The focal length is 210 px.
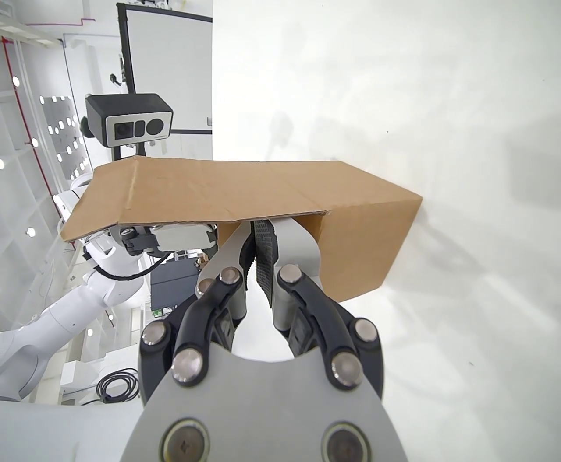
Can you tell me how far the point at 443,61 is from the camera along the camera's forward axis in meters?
0.102

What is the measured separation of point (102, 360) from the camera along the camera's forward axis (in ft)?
16.772

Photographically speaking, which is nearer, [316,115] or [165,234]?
[165,234]

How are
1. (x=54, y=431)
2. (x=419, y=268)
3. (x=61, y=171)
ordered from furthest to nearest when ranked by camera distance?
(x=61, y=171) > (x=54, y=431) > (x=419, y=268)

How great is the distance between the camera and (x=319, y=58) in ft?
0.625

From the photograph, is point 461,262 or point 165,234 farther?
point 165,234

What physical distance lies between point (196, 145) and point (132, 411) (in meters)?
0.833

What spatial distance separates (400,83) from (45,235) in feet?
23.864

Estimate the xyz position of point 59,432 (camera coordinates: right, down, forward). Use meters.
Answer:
(-0.311, 0.315, 0.281)

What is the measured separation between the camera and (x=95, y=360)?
515.9 cm

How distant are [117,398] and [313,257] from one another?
2.417 ft

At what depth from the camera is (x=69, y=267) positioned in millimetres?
5901

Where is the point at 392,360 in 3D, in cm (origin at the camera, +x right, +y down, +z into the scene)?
(10.3, 10.9, 16.0)

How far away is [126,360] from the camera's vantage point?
518.7 cm

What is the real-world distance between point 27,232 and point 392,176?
660.0 centimetres

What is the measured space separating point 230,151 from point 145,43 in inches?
20.73

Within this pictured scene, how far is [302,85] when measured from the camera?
0.721 ft

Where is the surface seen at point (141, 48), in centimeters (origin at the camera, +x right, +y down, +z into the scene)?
(-39.0, -56.2, 62.9)

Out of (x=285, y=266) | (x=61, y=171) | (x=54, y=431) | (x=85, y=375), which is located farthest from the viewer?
(x=61, y=171)

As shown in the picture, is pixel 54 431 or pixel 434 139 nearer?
pixel 434 139

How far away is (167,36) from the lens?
2.109ft

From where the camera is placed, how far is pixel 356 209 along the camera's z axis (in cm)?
10.9

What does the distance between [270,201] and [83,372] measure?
22.556 feet
